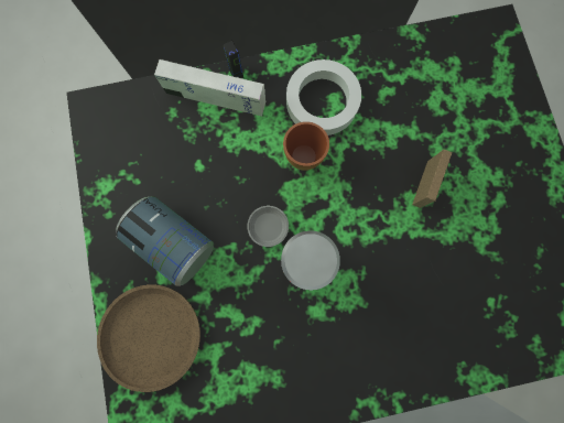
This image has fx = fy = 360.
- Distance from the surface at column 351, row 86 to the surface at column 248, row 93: 6.2 in
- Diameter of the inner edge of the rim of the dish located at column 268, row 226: 2.2 in
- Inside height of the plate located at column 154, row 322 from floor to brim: 0.5 in
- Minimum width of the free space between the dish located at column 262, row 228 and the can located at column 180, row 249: 2.0 in
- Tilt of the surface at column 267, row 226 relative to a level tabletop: 0°
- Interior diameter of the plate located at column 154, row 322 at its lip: 5.1 in
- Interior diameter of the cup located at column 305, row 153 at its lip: 2.2 in
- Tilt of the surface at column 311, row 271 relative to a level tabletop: 0°
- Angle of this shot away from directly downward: 10°
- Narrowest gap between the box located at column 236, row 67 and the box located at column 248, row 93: 0.8 in
